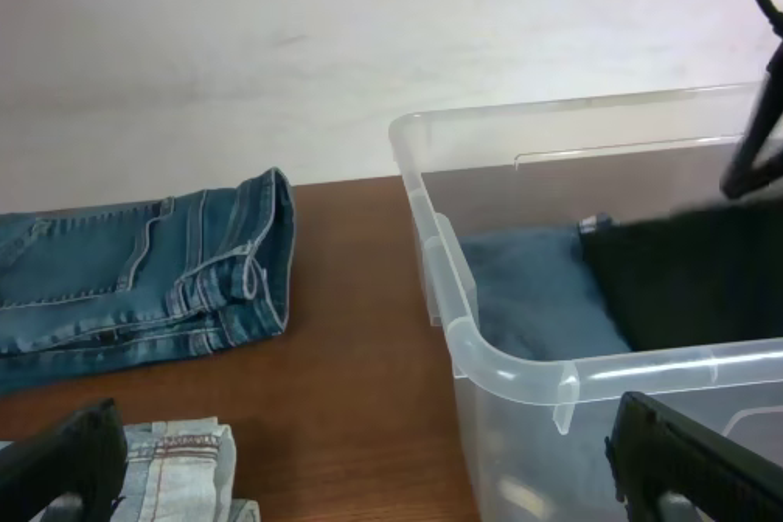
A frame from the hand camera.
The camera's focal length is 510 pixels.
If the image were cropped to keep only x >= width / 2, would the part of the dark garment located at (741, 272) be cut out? no
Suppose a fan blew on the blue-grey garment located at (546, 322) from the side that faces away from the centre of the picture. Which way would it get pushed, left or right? left
